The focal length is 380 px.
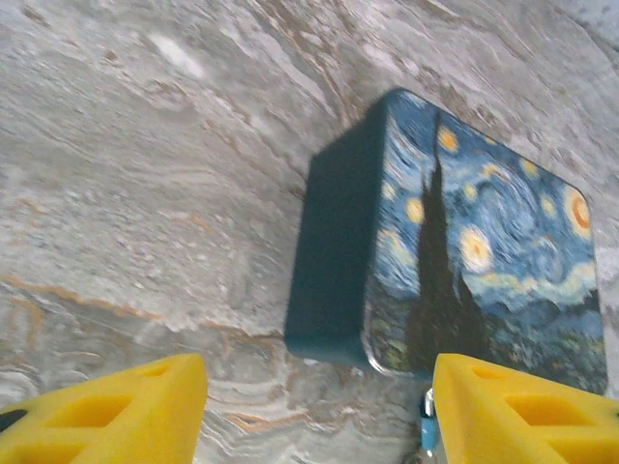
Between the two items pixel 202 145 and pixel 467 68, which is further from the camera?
pixel 467 68

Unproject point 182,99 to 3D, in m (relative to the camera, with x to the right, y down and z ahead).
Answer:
(-0.071, -0.072, 0.202)

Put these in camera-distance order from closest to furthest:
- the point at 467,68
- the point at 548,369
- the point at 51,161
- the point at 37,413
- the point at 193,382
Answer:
the point at 37,413
the point at 193,382
the point at 51,161
the point at 548,369
the point at 467,68

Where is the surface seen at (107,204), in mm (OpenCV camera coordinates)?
(-94, -13, 172)

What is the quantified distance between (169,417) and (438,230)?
132 mm

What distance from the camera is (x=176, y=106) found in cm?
19.9

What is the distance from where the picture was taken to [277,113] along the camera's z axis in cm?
23.1

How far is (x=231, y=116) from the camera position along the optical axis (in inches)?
8.45

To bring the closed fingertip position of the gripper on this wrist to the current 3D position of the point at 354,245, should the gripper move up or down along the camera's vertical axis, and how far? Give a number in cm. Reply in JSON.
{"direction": "up", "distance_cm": 3.0}

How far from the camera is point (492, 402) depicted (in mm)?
66

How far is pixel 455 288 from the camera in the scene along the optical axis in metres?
0.166

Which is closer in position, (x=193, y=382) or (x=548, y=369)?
(x=193, y=382)

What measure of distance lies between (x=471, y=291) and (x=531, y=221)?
0.224 ft

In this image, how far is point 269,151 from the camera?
222mm

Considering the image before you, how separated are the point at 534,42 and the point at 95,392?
0.531 metres

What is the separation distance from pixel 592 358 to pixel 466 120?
0.209 m

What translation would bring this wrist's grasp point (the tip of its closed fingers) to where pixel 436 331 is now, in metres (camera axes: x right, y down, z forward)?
(0.049, 0.005, 0.062)

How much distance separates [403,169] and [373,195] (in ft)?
0.067

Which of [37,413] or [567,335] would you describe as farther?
[567,335]

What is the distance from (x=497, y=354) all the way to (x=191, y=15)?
24.1 centimetres

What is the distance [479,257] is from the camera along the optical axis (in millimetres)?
179

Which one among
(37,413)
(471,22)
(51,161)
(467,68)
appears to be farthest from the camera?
(471,22)

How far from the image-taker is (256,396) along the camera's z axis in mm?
187

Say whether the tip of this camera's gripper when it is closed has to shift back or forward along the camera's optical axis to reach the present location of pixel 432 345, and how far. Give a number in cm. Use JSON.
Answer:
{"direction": "forward", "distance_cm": 5.9}

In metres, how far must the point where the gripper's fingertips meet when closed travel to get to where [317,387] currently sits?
0.121

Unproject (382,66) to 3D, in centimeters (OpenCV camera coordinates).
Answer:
(5.2, -12.8, 29.0)

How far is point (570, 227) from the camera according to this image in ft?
0.744
